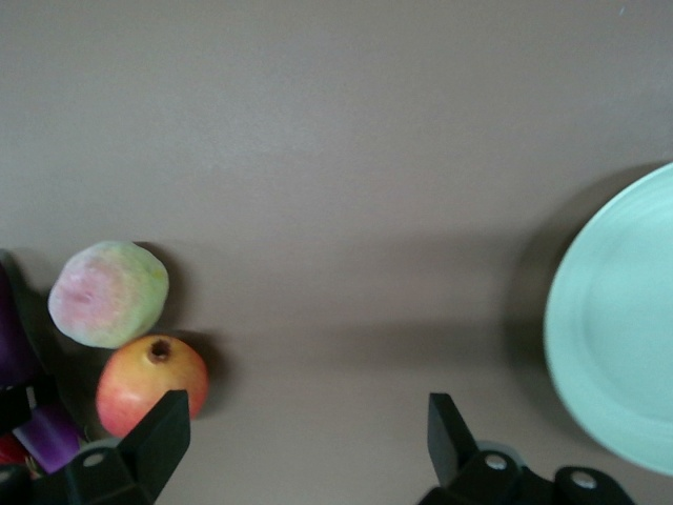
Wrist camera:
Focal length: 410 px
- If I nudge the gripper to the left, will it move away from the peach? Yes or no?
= no
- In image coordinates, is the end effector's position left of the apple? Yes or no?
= no
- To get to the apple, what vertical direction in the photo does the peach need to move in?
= down
